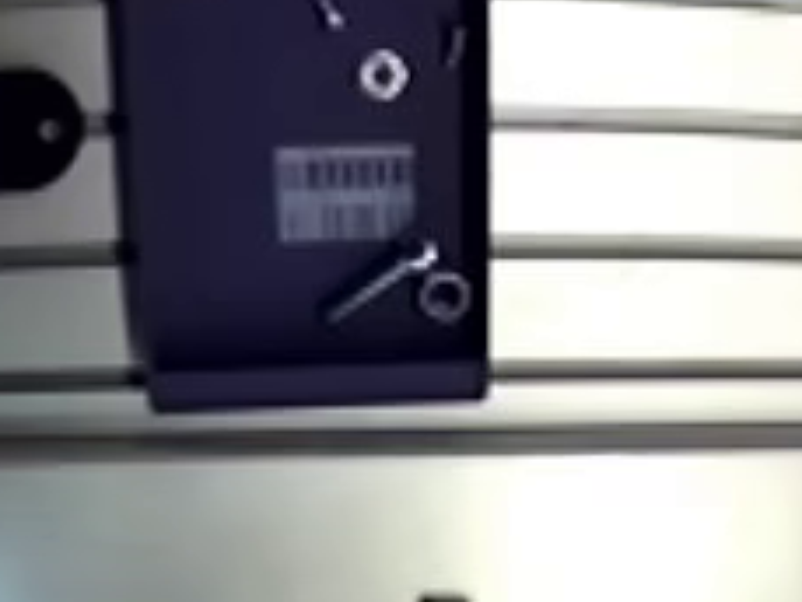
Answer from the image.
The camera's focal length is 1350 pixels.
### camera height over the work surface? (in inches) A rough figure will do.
19 inches

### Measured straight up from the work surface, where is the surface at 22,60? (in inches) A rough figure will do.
0 inches

